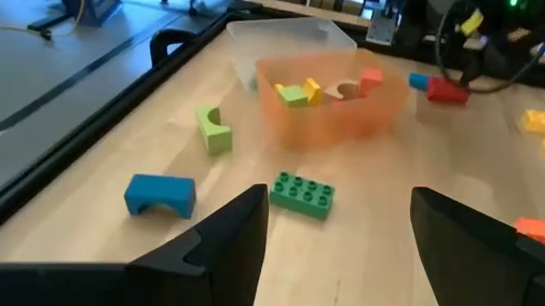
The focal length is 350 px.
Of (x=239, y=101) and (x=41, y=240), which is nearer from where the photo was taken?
(x=41, y=240)

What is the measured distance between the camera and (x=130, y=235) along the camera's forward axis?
34.7 centimetres

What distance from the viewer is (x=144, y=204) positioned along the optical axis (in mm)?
358

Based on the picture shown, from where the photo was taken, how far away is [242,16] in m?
0.729

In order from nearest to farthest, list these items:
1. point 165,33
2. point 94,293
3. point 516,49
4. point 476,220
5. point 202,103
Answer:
point 94,293 → point 476,220 → point 516,49 → point 202,103 → point 165,33

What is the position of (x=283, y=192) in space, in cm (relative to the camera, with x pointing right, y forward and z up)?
(1.2, 36.9, -4.1)

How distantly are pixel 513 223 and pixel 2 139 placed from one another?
6.827 feet

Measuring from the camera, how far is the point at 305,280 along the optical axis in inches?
12.52

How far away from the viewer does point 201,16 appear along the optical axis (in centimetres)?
305.9

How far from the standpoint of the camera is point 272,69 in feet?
1.614

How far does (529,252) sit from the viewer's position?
0.202ft

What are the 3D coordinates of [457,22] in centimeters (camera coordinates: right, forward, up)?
(23.0, 41.2, 16.3)

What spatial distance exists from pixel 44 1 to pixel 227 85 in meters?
3.276

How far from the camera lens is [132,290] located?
3.8 cm

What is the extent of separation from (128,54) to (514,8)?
2515 millimetres

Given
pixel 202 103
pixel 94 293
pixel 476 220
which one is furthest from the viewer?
pixel 202 103

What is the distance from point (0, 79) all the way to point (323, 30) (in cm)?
226.8

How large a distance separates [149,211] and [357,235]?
0.214 metres

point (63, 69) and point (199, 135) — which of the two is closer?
point (199, 135)

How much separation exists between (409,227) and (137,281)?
370mm

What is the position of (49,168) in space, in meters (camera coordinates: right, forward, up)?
(-0.234, 0.384, -0.016)

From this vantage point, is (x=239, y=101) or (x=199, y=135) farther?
(x=239, y=101)

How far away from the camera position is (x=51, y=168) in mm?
388
